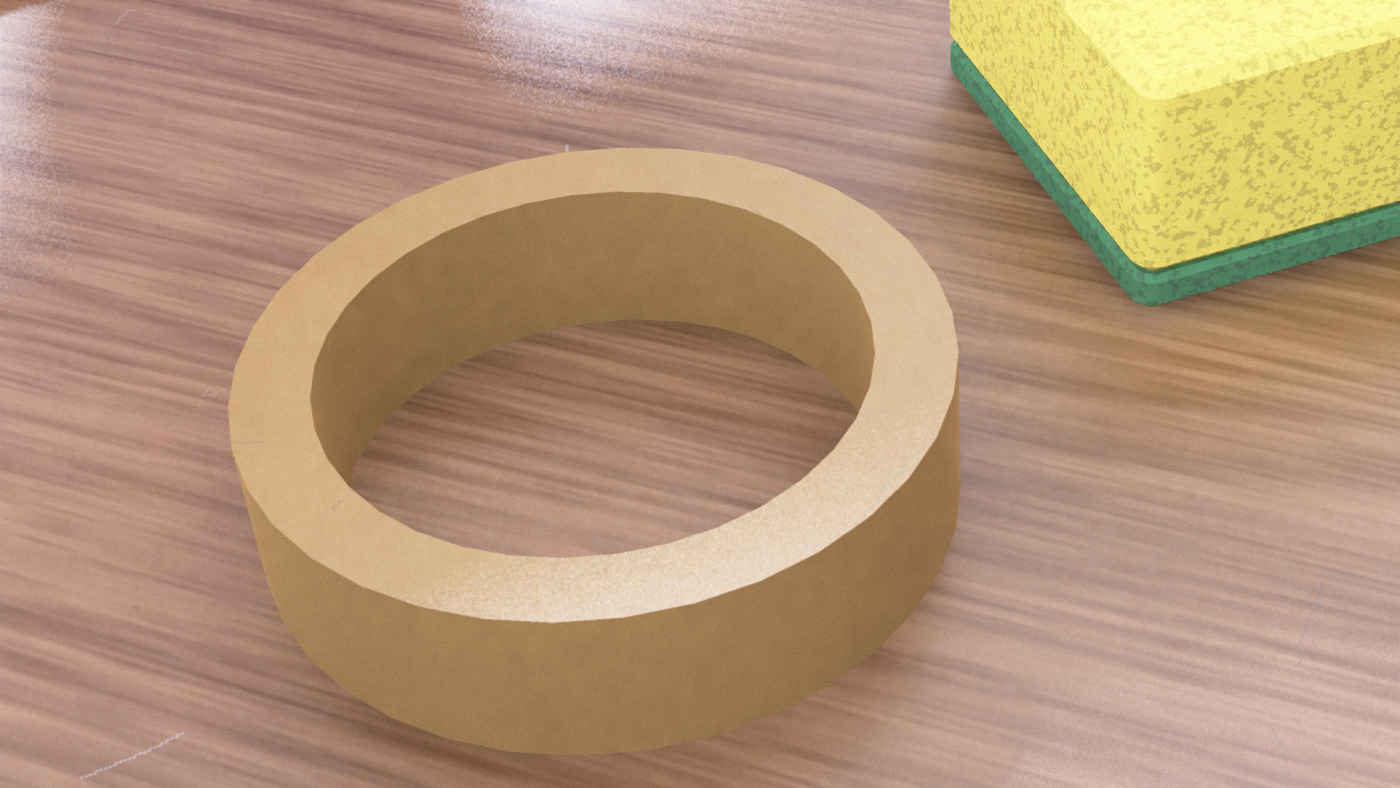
Query: closest to cam between point (916, 217) and point (780, 681)?
[A] point (780, 681) [B] point (916, 217)
Result: [A]
Query: What's the distance between point (743, 241) and point (780, 681)?
[A] 7.6 cm [B] 12.5 cm [C] 20.4 cm
Result: [A]
Query: Has point (743, 241) got more than 50 cm of space between it and the camera?
[A] Yes [B] No
Result: [B]
Query: How far into the scene is point (869, 252), counting from the camera?
[A] 78.1 cm [B] 35.5 cm
Result: [B]
Query: Tell me how far it is between point (916, 217) and point (706, 306).
[A] 4.1 cm [B] 2.7 cm
Result: [A]
Query: Give the depth of point (733, 185) relative to the camera.
[A] 18.0 cm [B] 37.0 cm [C] 8.8 cm
Result: [B]
Query: What's the z-distance of point (1240, 103) from the camera?
[A] 157.3 cm [B] 35.9 cm [C] 75.1 cm
Result: [B]
Query: Find the depth of point (706, 306).
[A] 38.2 cm [B] 77.2 cm [C] 109.7 cm [D] 54.3 cm
Result: [A]
